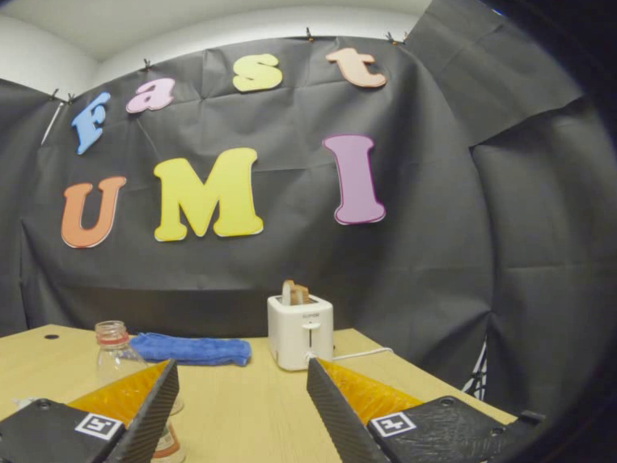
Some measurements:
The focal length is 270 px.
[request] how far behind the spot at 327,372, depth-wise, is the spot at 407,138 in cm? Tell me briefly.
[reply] About 58.8 cm.
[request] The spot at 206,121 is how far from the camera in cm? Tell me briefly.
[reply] Estimated at 74.9 cm.
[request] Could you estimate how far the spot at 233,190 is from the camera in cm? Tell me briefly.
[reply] I'd estimate 68.4 cm.
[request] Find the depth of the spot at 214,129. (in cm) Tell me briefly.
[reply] 74.0 cm or so.
